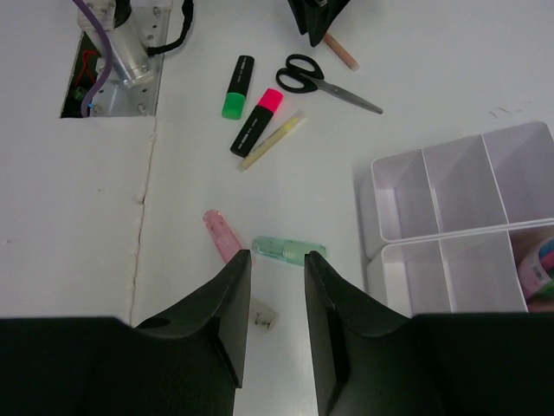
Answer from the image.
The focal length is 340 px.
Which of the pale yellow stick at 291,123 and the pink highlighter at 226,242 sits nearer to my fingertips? the pink highlighter
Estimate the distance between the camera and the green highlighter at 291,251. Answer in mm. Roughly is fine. 387 mm
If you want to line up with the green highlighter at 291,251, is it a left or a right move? right
